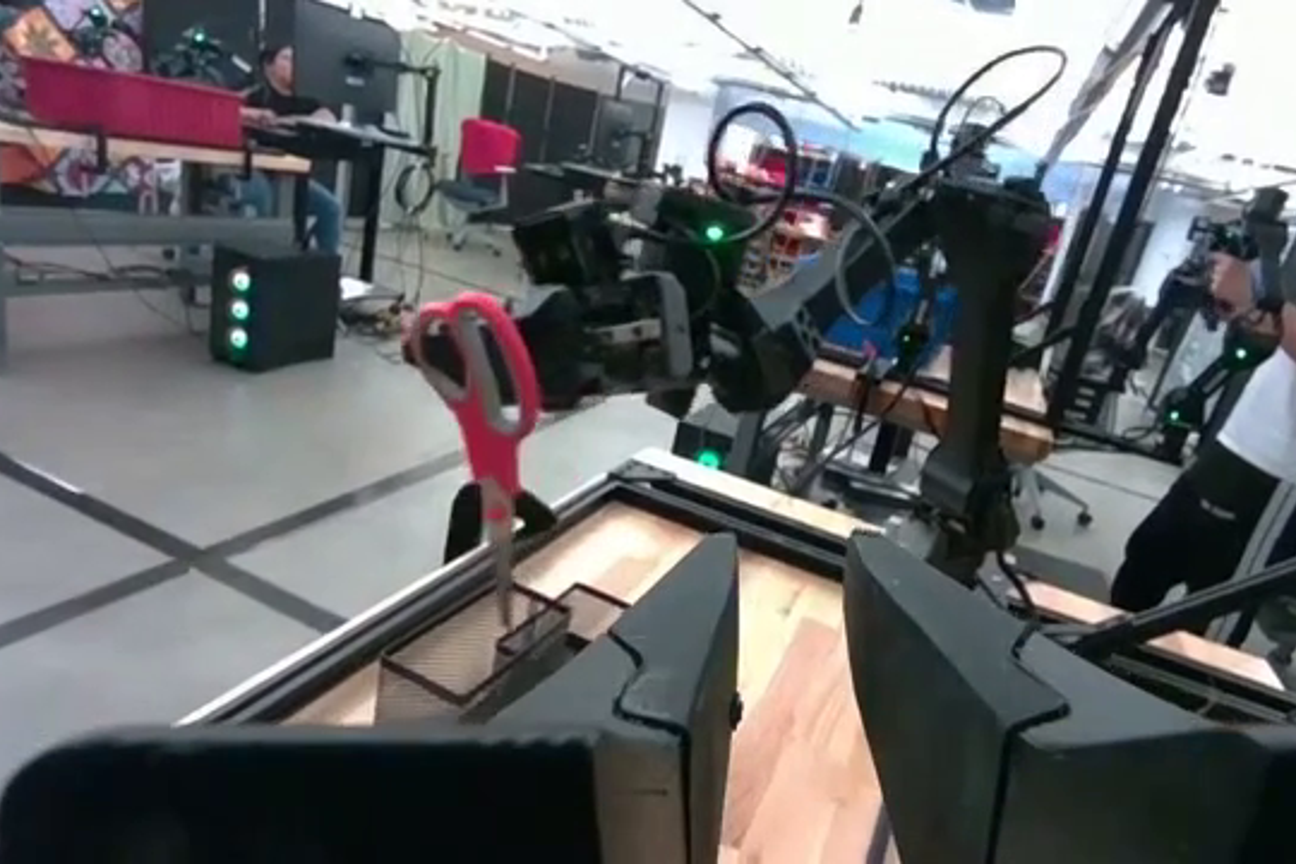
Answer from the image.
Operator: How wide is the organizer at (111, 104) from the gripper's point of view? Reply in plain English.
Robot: The physical width of the organizer at (111, 104) comes out to 22 centimetres.
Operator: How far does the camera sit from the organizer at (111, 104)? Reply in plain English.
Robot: From the look of it, the organizer at (111, 104) is 267 centimetres from the camera.
